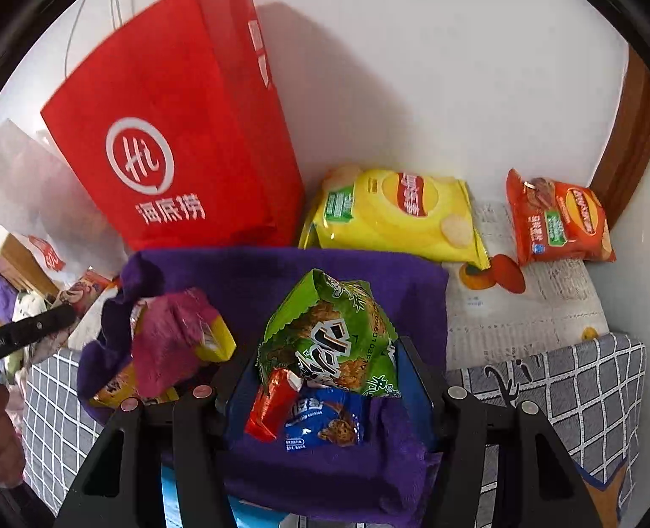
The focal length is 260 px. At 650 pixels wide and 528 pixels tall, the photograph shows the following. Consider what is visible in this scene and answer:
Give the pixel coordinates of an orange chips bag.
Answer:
[558,219]

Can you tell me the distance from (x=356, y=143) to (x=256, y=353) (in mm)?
253

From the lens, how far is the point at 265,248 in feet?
0.797

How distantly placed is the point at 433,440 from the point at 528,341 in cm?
19.7

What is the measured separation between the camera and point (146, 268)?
10.58 inches

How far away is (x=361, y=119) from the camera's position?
0.813 ft

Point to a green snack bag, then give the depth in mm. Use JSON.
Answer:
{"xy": [334, 338], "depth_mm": 102}

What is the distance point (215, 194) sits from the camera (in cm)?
20.3

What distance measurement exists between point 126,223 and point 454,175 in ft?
1.330

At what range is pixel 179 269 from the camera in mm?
269

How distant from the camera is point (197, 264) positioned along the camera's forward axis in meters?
0.262

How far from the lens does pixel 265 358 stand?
0.101 metres

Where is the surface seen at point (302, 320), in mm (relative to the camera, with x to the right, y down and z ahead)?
(-9, 22, 102)

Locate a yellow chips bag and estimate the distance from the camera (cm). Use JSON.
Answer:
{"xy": [401, 211], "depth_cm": 24.2}

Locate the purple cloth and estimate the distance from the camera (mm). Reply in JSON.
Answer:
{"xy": [283, 274], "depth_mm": 245}

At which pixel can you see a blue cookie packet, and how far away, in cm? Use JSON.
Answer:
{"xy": [325, 423], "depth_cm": 15.7}

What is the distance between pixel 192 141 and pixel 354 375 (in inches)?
7.40

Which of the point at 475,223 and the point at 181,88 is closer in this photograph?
the point at 181,88

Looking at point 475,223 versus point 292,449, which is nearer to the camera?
point 292,449

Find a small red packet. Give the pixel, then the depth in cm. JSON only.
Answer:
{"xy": [272, 404], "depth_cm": 15.3}

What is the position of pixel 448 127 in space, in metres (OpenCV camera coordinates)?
(0.136, -0.154, 0.240)

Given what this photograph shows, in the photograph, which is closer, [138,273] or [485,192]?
[138,273]

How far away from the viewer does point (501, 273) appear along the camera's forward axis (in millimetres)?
234
